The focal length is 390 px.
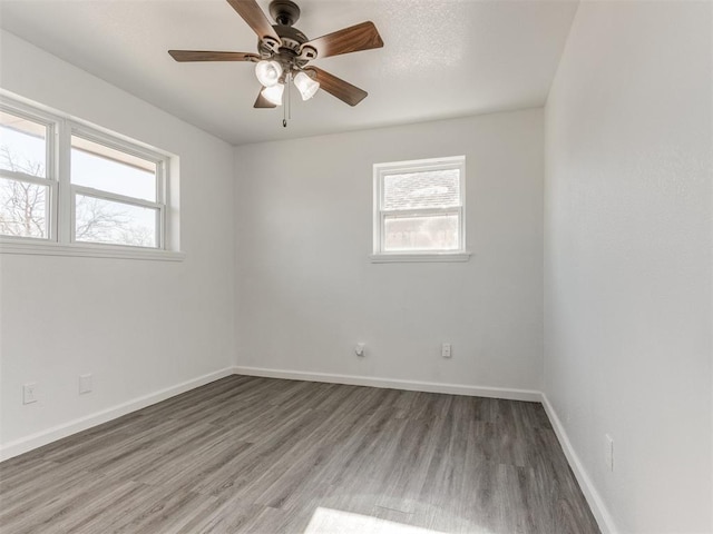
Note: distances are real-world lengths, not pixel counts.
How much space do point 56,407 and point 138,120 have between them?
88.2 inches

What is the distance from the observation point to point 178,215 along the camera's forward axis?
3.61m

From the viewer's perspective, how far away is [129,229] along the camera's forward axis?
327cm

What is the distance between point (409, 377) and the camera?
371 centimetres

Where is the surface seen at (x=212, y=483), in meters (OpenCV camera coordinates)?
(-0.76, 1.14, 2.03)

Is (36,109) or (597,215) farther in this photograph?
(36,109)

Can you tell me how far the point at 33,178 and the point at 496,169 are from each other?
3.52 meters

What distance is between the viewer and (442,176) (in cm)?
373

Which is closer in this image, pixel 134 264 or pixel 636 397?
pixel 636 397

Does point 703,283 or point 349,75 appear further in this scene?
point 349,75

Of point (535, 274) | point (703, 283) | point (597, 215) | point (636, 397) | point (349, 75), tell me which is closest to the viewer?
point (703, 283)

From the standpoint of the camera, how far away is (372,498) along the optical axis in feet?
6.20

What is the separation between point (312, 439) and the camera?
2570 mm

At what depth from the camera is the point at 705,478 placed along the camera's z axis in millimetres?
902

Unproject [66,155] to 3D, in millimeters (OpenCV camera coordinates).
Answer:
(-2036, -785, 2701)

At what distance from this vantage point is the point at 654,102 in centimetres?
116

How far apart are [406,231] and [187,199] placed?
84.3 inches

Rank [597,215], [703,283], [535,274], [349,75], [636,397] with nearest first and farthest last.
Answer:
[703,283], [636,397], [597,215], [349,75], [535,274]

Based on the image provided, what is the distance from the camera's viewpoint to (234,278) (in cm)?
436

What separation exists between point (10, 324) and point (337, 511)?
2.22m

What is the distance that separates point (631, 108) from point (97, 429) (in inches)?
140

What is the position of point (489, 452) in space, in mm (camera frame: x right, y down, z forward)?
(822, 1146, 2379)

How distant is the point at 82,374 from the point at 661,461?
129 inches
